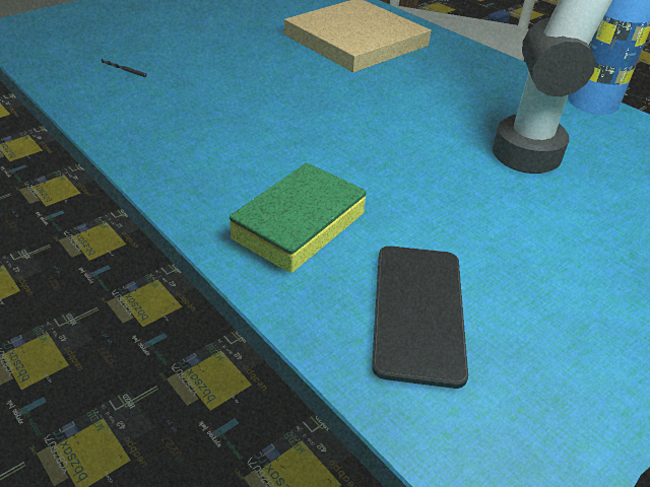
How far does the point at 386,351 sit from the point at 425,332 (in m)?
0.04

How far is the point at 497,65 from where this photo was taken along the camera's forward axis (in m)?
0.89

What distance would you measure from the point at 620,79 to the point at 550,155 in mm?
177

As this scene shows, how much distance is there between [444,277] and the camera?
549 millimetres

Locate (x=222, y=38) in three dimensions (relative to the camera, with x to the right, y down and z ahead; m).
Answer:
(-0.151, -0.304, 0.924)

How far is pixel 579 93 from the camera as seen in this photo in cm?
79.5

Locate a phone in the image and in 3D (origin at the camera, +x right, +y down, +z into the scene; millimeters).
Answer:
[419, 319], at (76, 61, 511)

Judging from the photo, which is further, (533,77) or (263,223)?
(533,77)

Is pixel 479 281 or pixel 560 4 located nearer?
pixel 479 281

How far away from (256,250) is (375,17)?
0.52 metres

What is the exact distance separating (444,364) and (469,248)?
0.15 metres

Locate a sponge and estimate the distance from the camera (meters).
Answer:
[297, 216], 0.570 meters

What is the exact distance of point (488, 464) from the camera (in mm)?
427

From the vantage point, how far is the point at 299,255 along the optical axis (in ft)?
1.80

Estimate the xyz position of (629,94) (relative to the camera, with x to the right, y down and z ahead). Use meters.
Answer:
(1.194, -0.585, 2.551)

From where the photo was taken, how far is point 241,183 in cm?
65.3

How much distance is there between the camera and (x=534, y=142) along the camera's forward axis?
0.67 metres

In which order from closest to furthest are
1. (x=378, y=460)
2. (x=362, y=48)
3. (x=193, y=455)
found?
(x=378, y=460)
(x=362, y=48)
(x=193, y=455)

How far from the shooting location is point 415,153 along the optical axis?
710 mm

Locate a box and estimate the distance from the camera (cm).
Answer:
[356, 33], 89.2 cm
